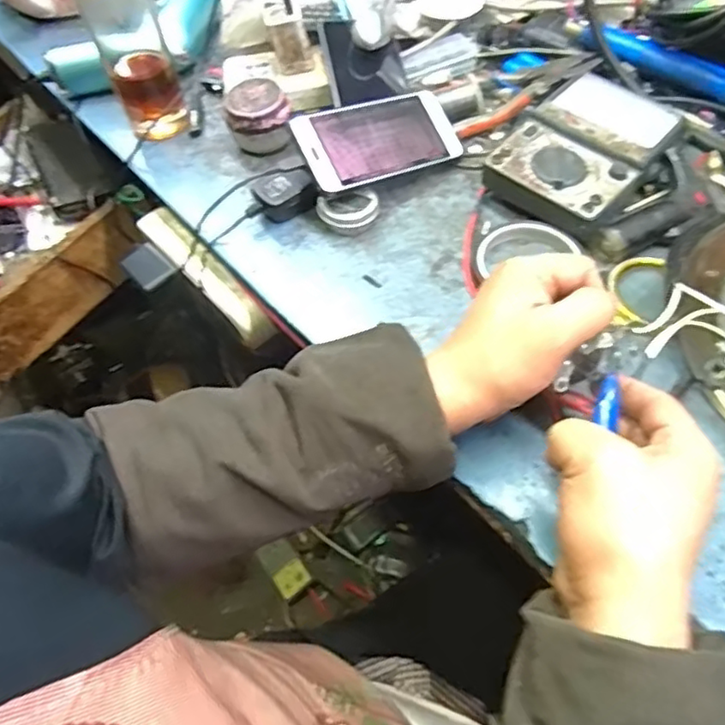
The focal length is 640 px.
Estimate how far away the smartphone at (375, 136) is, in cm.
57.3
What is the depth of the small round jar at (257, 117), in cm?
62.1
